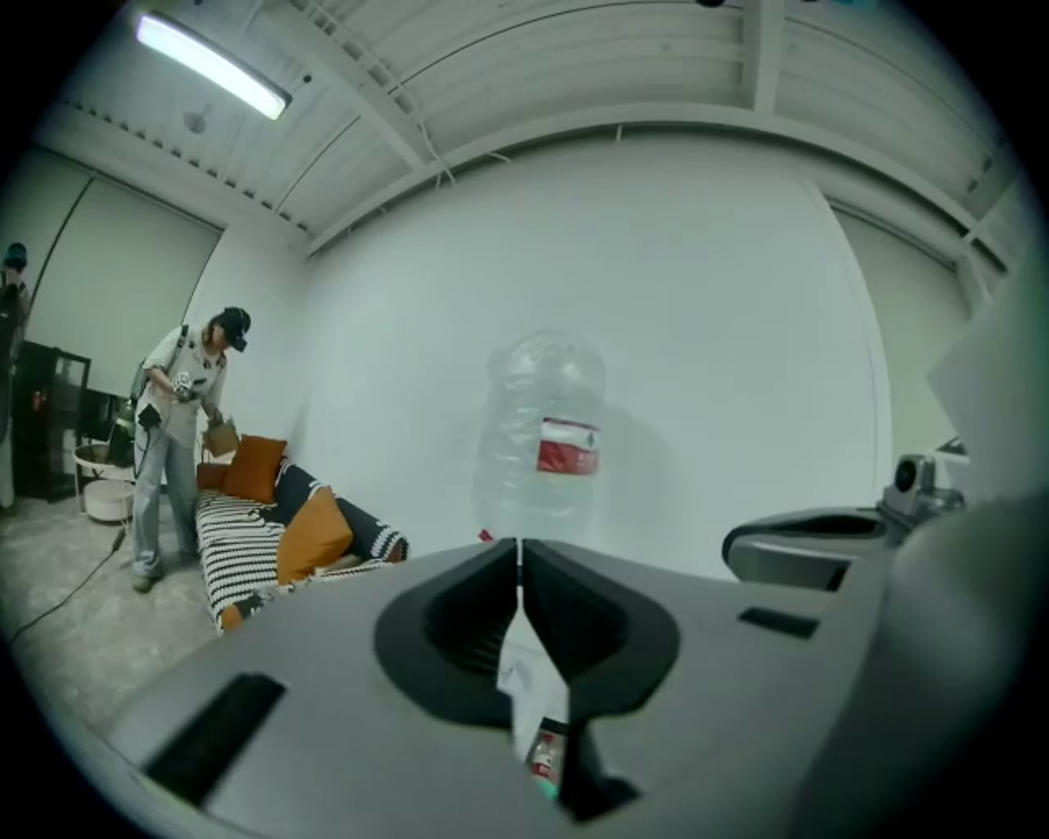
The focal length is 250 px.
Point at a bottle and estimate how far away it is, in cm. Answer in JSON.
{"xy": [541, 438], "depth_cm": 44.5}
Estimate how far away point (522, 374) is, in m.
0.47
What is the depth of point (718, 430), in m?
0.56
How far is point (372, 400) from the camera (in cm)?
111.1
